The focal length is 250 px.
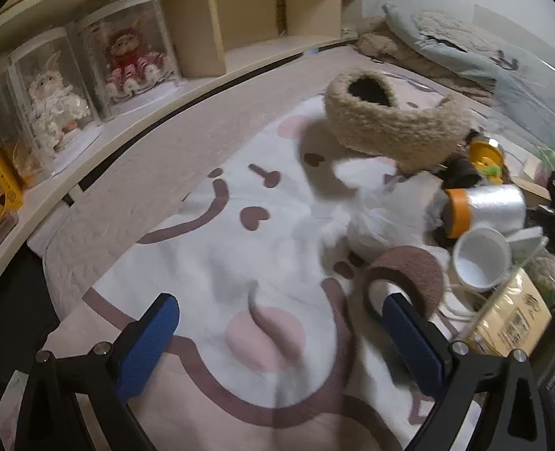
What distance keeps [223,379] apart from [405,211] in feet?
0.446

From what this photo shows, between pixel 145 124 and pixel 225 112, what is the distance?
0.126m

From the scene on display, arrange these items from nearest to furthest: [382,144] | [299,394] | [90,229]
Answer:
1. [299,394]
2. [382,144]
3. [90,229]

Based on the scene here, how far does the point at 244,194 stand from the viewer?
0.192 metres

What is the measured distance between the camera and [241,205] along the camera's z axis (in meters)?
0.183

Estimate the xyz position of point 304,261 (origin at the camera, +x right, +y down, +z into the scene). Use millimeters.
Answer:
(17, 23, 155)

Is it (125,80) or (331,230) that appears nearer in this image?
(331,230)

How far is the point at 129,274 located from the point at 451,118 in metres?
0.253

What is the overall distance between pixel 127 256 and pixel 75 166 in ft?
0.750

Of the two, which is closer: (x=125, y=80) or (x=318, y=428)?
(x=318, y=428)

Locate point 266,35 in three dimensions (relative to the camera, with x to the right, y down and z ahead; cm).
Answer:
(-4.5, -74.2, 75.5)

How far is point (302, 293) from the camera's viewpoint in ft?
0.459

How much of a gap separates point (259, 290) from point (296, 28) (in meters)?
1.092

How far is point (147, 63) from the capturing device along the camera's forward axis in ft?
1.074

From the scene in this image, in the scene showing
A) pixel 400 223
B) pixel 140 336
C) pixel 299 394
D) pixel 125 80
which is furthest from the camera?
pixel 125 80

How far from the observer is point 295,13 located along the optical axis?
0.742 meters

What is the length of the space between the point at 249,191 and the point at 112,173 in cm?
20.8

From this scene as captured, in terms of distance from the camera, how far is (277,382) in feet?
0.354

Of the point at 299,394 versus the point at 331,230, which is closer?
the point at 299,394

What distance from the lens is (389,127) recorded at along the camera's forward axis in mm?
153

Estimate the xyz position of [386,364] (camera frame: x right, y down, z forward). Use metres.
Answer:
(0.060, 0.076, 0.110)

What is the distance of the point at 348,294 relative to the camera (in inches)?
5.48

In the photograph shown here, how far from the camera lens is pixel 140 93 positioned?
0.345m
